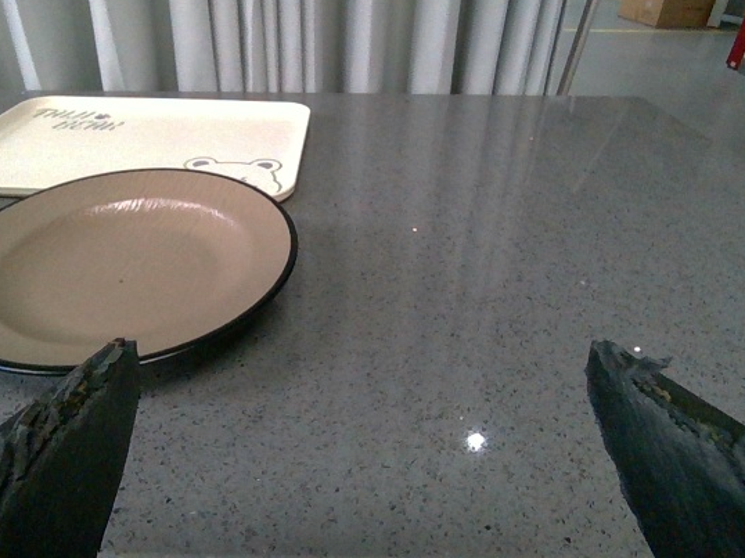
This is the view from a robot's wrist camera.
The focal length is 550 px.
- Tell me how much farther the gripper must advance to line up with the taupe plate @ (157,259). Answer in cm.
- 25.1 cm.
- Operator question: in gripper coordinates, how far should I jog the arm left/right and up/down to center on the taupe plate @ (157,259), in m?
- Left 0.114 m, down 0.142 m.
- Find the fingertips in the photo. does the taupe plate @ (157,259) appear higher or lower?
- Higher.
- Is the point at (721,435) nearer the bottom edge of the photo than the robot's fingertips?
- Yes.
